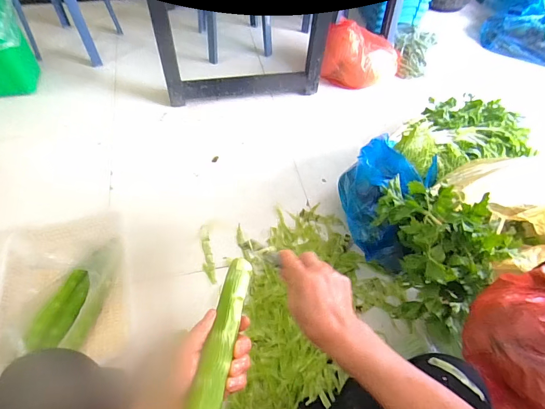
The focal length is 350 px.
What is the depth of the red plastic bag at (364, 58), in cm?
133.9
